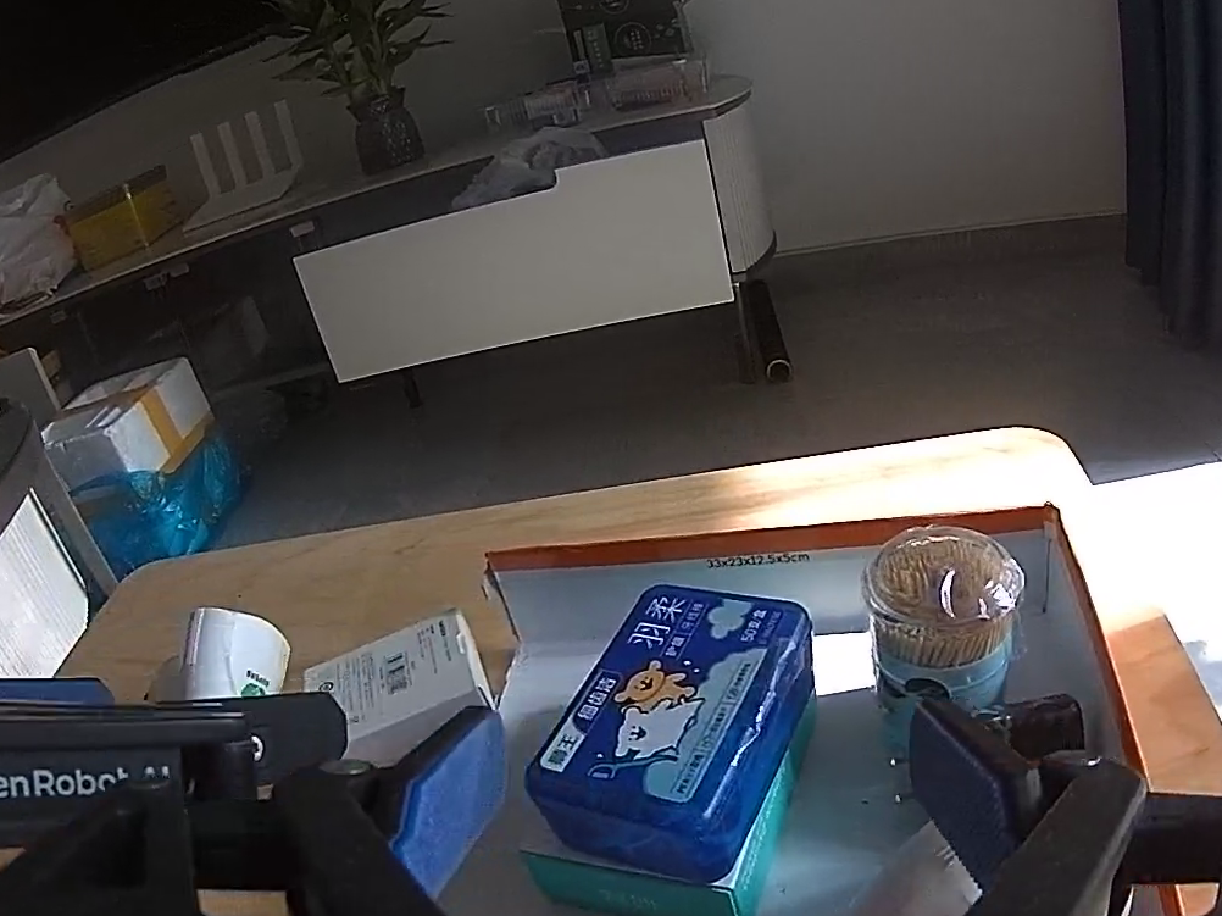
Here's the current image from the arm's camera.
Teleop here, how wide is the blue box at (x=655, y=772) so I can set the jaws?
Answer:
About 6.2 centimeters
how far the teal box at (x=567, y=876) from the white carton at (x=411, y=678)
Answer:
About 12.1 centimeters
